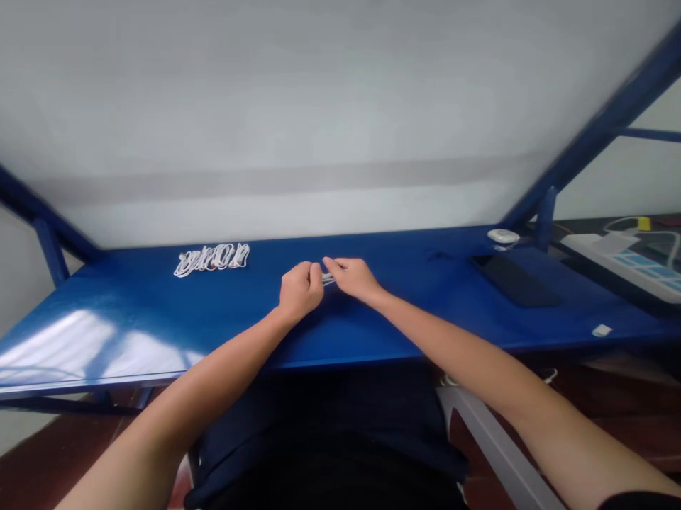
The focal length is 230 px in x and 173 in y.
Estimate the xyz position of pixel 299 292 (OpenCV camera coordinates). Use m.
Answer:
(-0.064, 0.075, 0.340)

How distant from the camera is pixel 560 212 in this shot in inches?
40.70

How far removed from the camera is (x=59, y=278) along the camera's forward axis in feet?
1.45

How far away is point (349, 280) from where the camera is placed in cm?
37.3

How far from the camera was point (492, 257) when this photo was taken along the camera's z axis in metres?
0.60

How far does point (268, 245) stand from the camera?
1.859ft

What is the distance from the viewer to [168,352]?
0.70 meters

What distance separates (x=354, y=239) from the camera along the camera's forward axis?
621 mm

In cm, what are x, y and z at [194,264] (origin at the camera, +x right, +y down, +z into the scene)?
(-33.9, 2.8, 48.3)

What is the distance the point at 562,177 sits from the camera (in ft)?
2.04

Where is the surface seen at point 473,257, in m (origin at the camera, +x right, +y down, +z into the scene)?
(0.308, 0.009, 0.595)

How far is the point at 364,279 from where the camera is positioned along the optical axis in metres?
0.38
